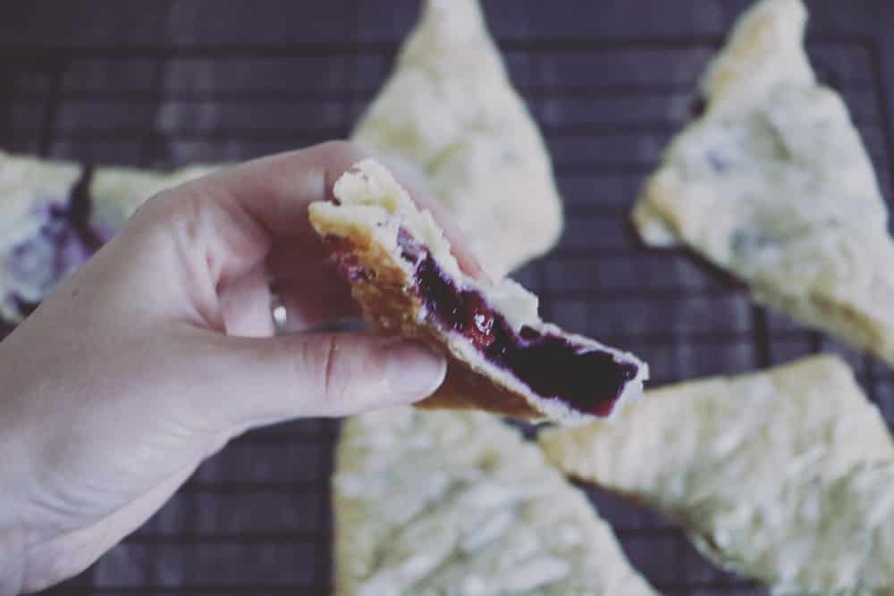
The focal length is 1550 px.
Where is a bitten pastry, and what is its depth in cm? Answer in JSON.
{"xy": [465, 313], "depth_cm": 37.6}
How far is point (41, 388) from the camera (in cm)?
38.6
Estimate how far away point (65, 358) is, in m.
0.389
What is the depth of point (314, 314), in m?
0.493
